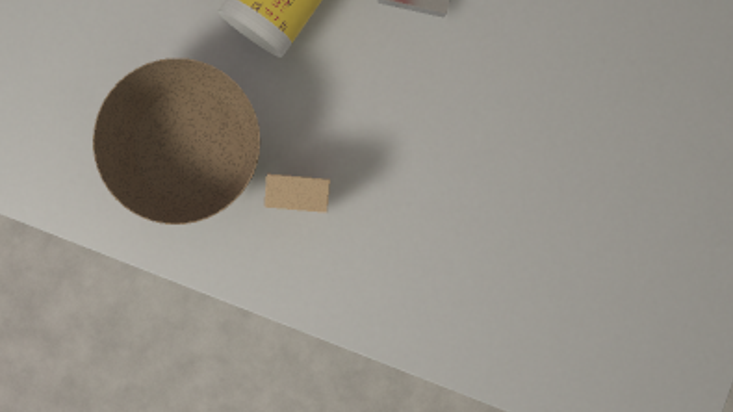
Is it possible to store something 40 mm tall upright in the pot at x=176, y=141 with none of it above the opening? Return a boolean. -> True
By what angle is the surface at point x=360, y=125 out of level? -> ~0 deg
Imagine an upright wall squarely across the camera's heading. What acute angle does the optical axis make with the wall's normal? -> ~86 deg
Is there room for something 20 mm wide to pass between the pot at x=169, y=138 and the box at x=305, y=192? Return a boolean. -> False
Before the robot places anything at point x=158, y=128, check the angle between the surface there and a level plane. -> ~0 deg
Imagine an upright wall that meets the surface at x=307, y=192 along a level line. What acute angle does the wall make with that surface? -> ~90 deg
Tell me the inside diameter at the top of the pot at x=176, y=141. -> ~138 mm
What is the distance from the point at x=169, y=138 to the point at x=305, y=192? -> ~151 mm
